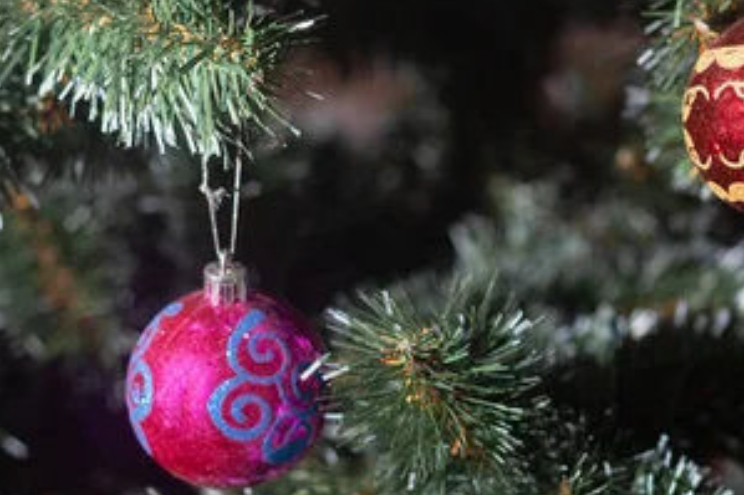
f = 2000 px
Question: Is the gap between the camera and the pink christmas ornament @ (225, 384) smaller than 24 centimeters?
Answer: no

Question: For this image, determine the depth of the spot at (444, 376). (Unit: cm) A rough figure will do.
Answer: 55

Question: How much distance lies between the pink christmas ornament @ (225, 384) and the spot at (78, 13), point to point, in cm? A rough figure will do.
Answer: 11

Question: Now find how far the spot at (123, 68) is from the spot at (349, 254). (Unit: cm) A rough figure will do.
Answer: 29

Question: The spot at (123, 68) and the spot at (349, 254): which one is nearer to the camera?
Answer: spot at (123, 68)

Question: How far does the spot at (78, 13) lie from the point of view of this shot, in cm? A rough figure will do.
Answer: 57

